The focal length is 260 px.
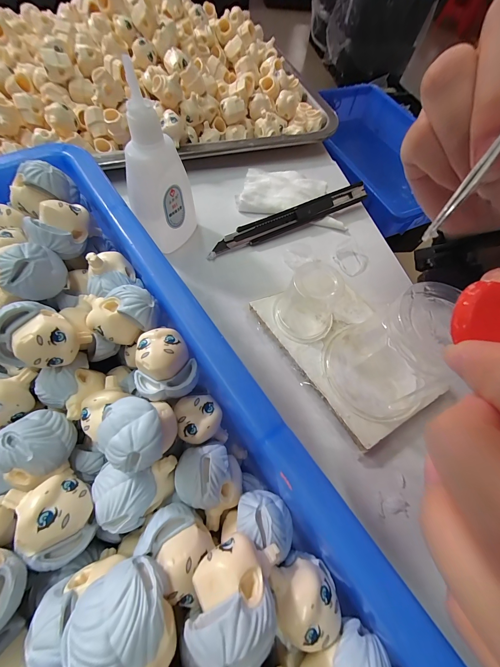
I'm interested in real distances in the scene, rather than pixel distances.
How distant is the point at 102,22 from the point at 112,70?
46 millimetres

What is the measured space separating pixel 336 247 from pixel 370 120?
0.635m

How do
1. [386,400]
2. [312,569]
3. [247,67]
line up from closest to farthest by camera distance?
[312,569]
[386,400]
[247,67]

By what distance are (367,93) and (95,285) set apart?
76.9 centimetres

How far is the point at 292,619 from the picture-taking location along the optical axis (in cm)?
7.5

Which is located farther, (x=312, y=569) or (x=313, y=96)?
(x=313, y=96)

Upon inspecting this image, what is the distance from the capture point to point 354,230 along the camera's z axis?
225 millimetres

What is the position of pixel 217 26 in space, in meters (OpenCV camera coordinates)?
(-0.033, -0.312, 0.264)

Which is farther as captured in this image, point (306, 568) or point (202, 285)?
point (202, 285)

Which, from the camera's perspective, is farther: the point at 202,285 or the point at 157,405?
the point at 202,285

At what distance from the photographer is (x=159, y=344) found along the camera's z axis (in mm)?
97

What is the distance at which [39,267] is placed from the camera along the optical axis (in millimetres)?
105

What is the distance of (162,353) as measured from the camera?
0.095 meters

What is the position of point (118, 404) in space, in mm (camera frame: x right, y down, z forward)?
(-44, 24, 86)

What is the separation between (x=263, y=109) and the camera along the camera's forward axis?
0.245 meters

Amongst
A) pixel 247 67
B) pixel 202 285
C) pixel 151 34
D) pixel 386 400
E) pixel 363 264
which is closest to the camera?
pixel 386 400

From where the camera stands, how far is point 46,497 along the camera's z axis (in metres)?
0.081

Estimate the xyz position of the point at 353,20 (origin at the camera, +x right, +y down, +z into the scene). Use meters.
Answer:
(0.701, -2.121, 1.763)

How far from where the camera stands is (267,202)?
218 millimetres

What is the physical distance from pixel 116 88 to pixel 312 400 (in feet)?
0.914

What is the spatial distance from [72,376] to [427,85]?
17.4 centimetres

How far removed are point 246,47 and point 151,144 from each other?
0.248m

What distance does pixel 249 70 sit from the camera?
0.848 ft
